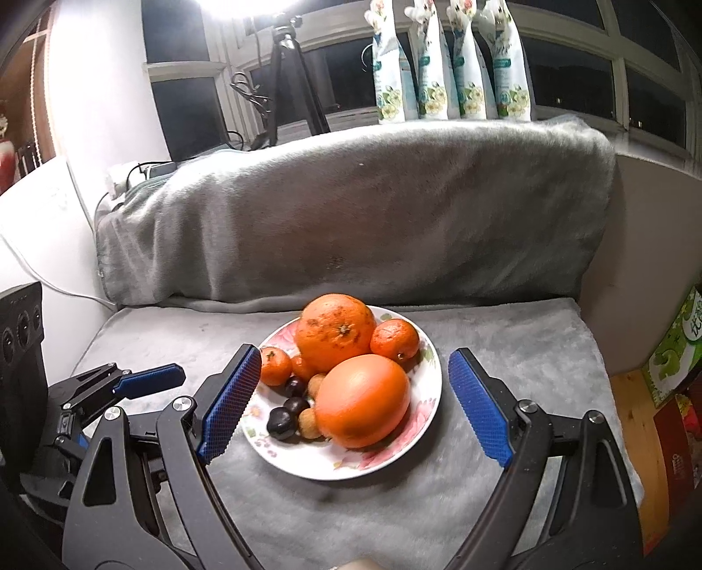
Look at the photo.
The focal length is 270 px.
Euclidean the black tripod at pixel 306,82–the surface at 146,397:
45 centimeters
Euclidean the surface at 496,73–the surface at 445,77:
9 centimeters
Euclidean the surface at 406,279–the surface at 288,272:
14 centimeters
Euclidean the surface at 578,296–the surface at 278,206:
37 centimeters
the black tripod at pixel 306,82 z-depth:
27 centimeters
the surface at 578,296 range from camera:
25 centimeters
